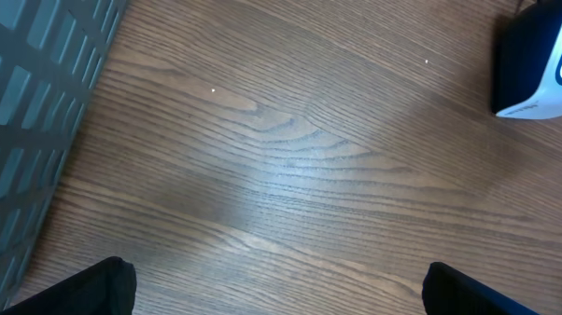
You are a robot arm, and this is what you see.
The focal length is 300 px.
> Where does the grey basket at pixel x=44, y=37 sit relative to the end effector, in its frame, along all three axes?
A) right 10cm, up 7cm, forward 8cm
B) left 10cm, up 7cm, forward 8cm
C) left 10cm, down 7cm, forward 8cm
D) right 10cm, down 7cm, forward 8cm
B) left 10cm, up 7cm, forward 8cm
